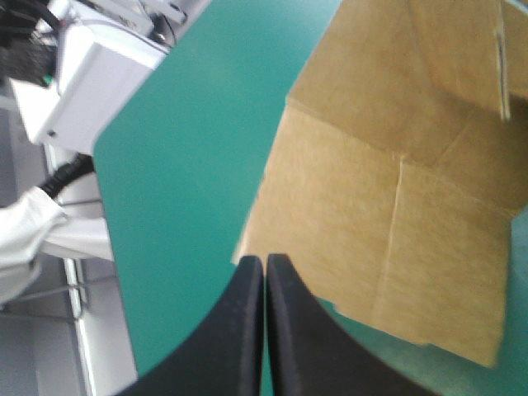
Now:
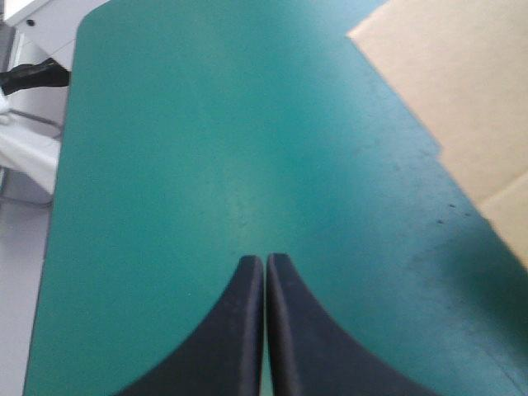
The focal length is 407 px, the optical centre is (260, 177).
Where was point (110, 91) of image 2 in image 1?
[132, 205]
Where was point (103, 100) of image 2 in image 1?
[129, 215]
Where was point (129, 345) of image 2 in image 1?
out of view
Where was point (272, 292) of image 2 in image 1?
on the gripper
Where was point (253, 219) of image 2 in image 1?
hidden
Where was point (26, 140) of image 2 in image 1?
[86, 230]
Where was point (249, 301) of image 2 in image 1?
on the gripper
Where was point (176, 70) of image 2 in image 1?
[177, 173]
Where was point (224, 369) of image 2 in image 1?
on the gripper
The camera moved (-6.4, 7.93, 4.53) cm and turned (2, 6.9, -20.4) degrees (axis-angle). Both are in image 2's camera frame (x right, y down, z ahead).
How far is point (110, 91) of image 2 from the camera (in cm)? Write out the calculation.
Same point in image 1: (132, 205)
Lens distortion: small
Corrected for the turn = (132, 205) rotated by (-2, -6.9, 20.4) degrees = (72, 163)
Disparity in y = 163 - 91 = 72 px
Pixels from centre = 163 - 177 = -14 px
Depth = (focal length × move down - pixels from centre × move ahead) / disparity = (407 × 7.93 - (-14) × 4.53) / 72 = (3227.51 - (-63.42)) / 72 = 3290.93 / 72 = 45.7 cm
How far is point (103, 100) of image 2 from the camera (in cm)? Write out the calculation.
Same point in image 1: (129, 215)
Lens distortion: small
Corrected for the turn = (129, 215) rotated by (-2, -6.9, 20.4) degrees = (65, 172)
Disparity in y = 172 - 100 = 72 px
Pixels from centre = 172 - 177 = -5 px
Depth = (focal length × move down - pixels from centre × move ahead) / disparity = (407 × 7.93 - (-5) × 4.53) / 72 = (3227.51 - (-22.65)) / 72 = 3250.16 / 72 = 45.1 cm
